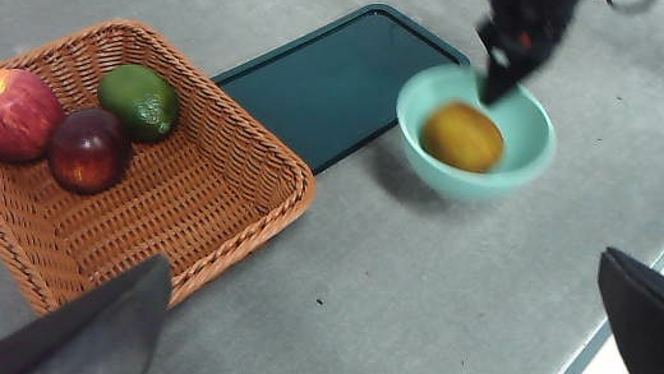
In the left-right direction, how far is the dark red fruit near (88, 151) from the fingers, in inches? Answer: left: 9
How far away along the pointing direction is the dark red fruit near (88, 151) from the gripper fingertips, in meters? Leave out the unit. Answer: 0.31
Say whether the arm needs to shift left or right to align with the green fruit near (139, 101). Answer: left
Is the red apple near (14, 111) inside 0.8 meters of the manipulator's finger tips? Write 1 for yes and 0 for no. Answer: 1
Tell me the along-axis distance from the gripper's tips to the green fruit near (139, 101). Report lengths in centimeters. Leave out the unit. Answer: 36
